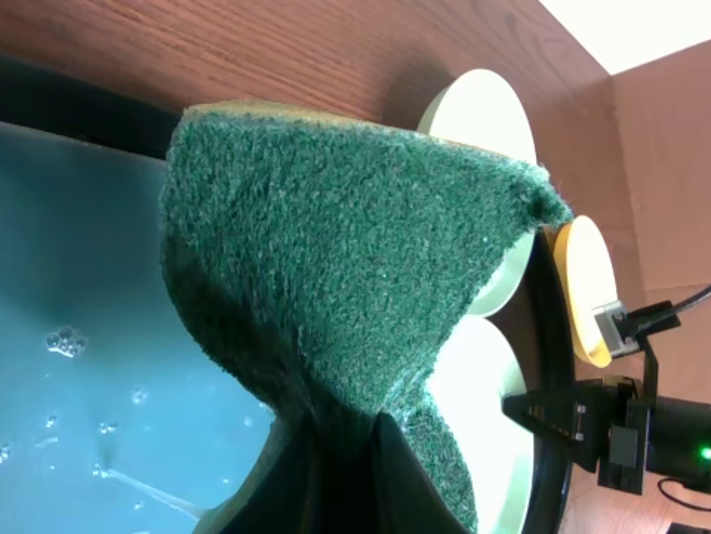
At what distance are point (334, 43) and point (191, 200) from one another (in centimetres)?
26.8

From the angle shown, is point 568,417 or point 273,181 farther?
point 568,417

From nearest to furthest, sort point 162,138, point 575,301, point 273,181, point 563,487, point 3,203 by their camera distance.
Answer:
point 273,181, point 3,203, point 162,138, point 563,487, point 575,301

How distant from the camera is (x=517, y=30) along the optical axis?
1.907 feet

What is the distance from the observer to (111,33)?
0.208 meters

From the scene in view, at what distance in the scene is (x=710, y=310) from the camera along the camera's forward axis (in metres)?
0.775

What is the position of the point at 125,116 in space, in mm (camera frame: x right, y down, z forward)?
(-88, -57, 181)

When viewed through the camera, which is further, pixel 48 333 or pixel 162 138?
pixel 162 138

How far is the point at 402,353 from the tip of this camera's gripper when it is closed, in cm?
2.2

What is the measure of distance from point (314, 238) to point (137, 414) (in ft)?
0.479

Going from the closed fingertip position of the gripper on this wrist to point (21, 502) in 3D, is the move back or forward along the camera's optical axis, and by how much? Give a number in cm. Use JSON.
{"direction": "forward", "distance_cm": 6.4}

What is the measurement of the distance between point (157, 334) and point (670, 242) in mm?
874

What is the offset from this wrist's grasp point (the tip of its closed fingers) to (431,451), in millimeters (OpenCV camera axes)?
(20, 8, 14)

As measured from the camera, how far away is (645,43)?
800 mm

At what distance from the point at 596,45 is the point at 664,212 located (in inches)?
11.99

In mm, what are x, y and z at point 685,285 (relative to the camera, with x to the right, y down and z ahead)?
(546, 31, 800)

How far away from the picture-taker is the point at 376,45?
14.08 inches

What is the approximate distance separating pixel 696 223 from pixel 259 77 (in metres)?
0.808

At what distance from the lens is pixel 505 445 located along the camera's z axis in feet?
1.339

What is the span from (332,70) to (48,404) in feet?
0.820

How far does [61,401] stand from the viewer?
6.79 inches

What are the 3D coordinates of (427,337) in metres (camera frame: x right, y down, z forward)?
(0.014, 0.013, 0.091)

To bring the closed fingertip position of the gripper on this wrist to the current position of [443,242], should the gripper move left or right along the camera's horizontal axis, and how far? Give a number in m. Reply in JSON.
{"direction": "right", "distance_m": 0.019}

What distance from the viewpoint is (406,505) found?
0.198ft

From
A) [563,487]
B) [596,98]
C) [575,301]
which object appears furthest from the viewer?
[596,98]

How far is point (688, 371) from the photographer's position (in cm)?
79.3

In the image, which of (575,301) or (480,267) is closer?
(480,267)
